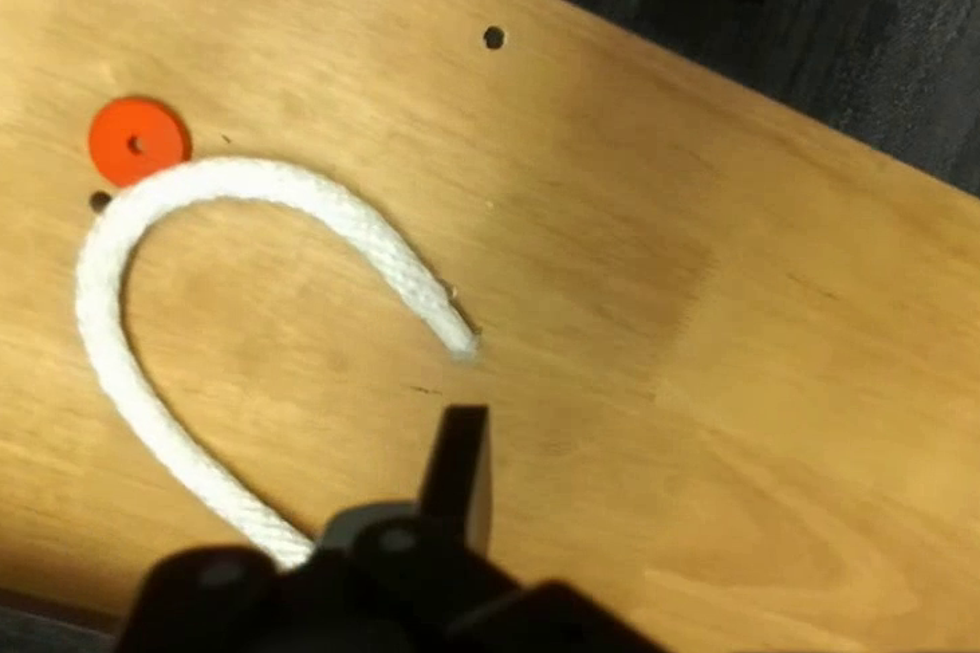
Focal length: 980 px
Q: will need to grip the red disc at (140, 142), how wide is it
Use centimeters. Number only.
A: 4.0
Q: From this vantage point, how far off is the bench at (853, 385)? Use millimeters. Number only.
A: 453
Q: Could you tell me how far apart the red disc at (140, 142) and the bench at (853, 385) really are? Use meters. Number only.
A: 0.325
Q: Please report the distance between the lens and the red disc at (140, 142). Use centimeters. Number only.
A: 39.7
